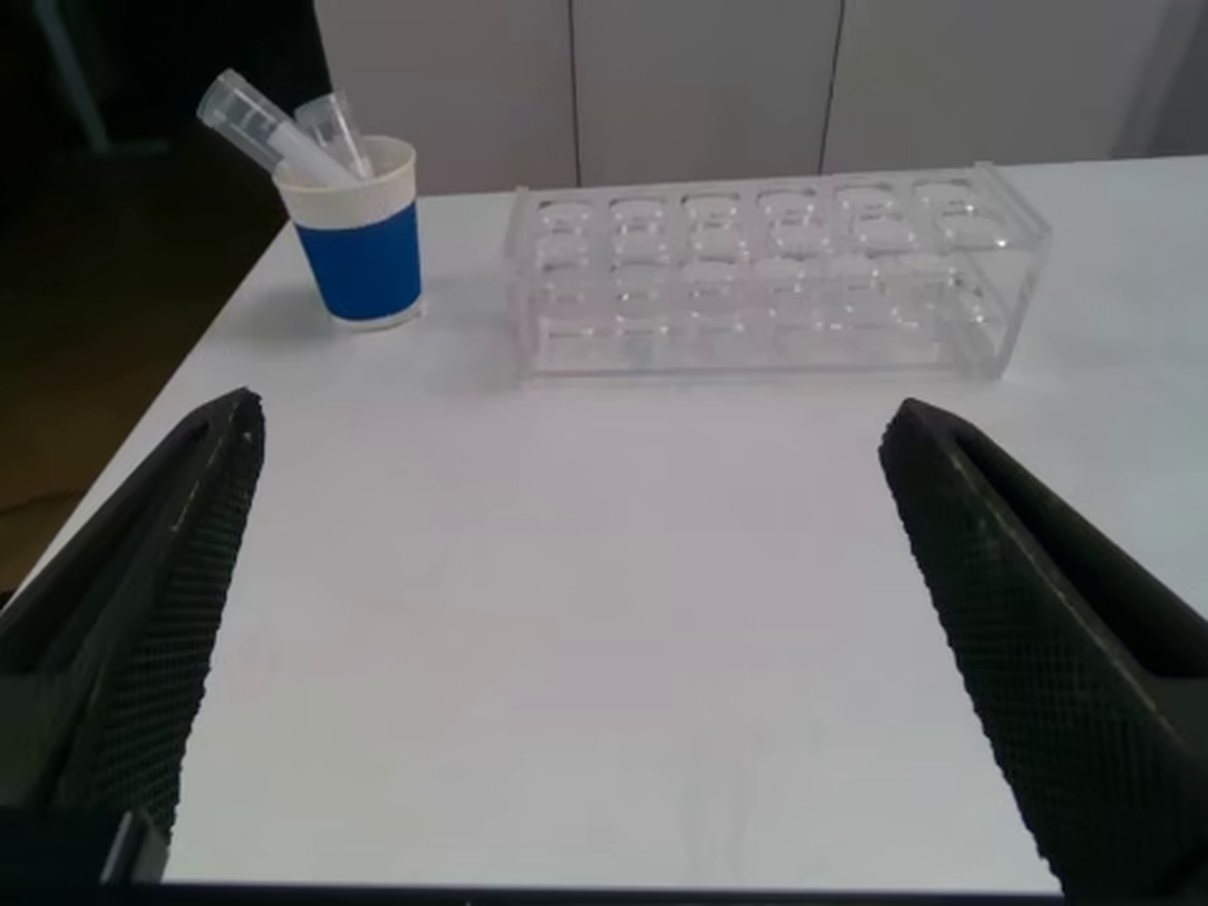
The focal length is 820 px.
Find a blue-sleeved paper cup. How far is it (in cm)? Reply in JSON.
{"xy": [351, 222], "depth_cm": 43.1}
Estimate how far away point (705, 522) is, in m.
0.337
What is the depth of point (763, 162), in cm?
134.1
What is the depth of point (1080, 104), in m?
1.012
